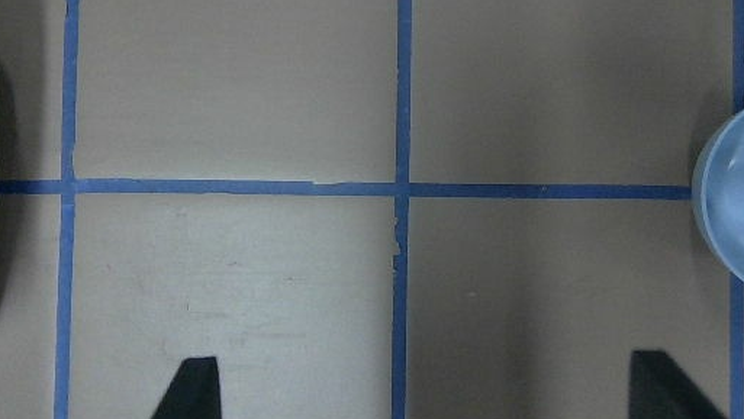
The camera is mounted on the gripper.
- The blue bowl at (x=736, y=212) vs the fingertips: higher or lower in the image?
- higher
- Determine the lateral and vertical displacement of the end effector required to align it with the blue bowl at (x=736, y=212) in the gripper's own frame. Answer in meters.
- right by 0.245 m, then down by 0.038 m
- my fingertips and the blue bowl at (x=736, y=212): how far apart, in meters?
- 0.400 m
